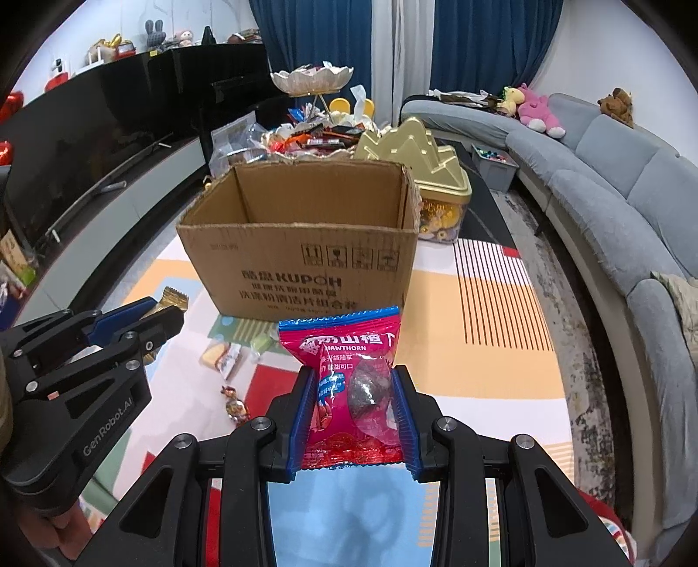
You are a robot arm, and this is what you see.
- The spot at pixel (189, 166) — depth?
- about 129.2 cm
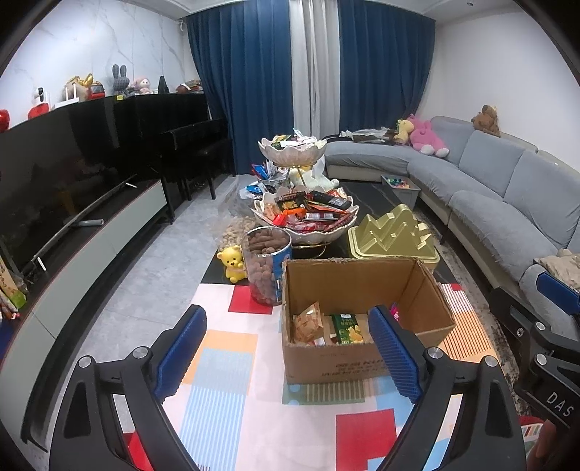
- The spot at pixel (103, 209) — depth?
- about 106.5 cm
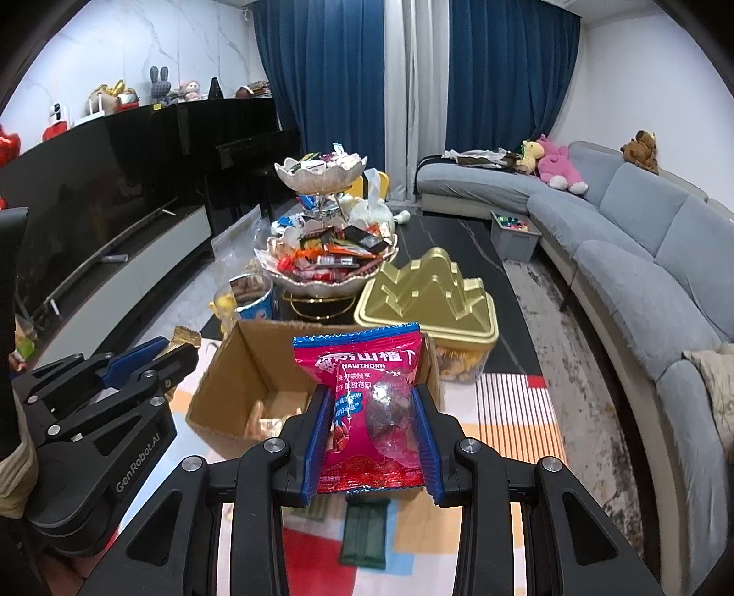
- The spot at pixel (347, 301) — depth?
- about 59.2 cm
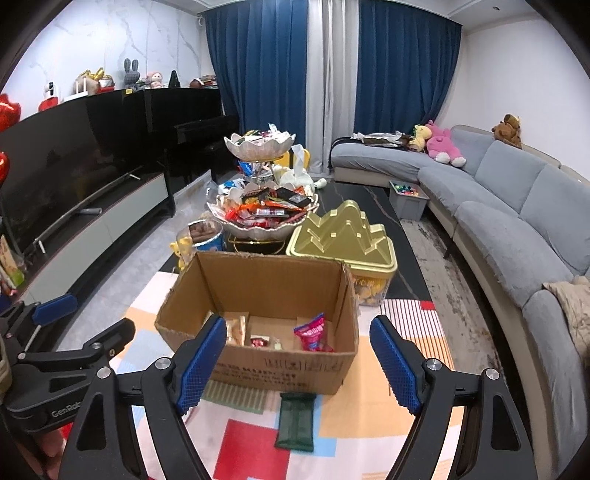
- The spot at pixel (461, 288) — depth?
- about 100.6 cm
